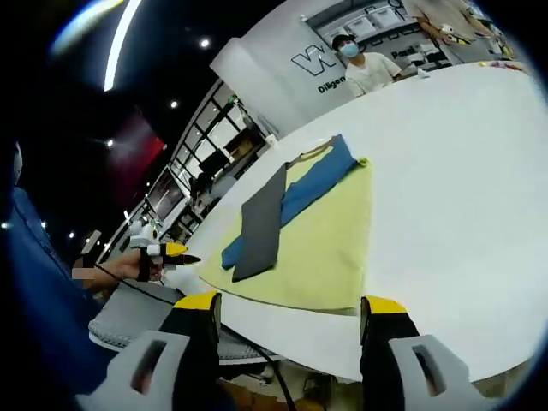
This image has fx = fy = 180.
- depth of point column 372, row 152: 28.2 cm
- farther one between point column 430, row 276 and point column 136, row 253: Point column 136, row 253
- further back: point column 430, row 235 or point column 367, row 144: Point column 367, row 144
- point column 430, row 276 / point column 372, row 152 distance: 24.5 cm
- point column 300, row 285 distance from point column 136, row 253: 38.0 cm
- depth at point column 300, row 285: 18.1 cm
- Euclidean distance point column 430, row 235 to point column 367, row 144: 25.4 cm
